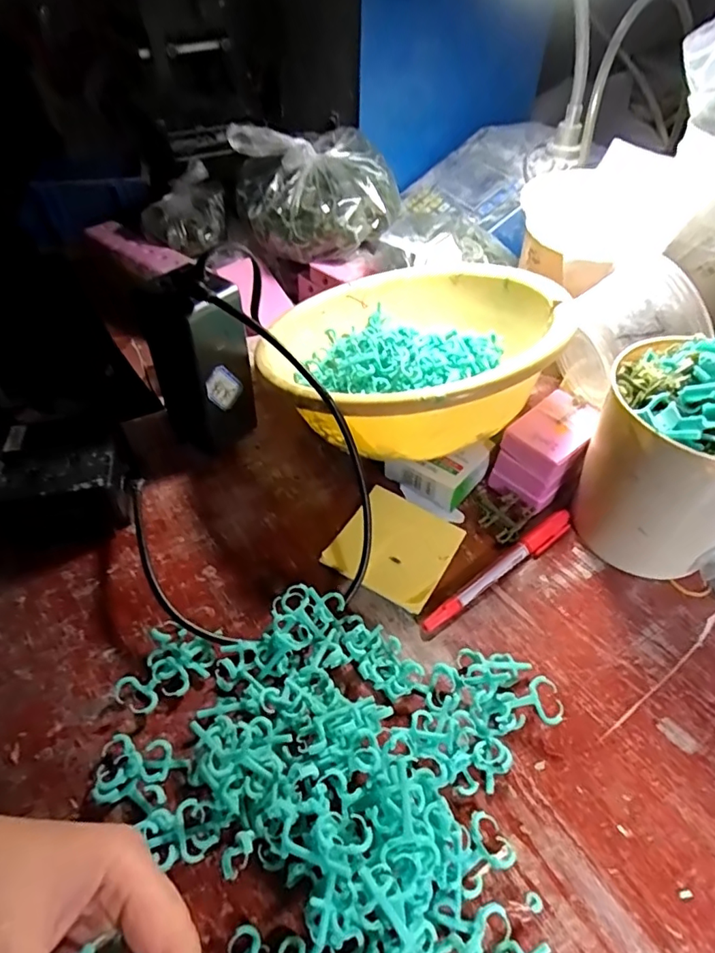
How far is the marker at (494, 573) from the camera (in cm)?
35.3
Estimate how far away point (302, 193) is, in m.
0.471
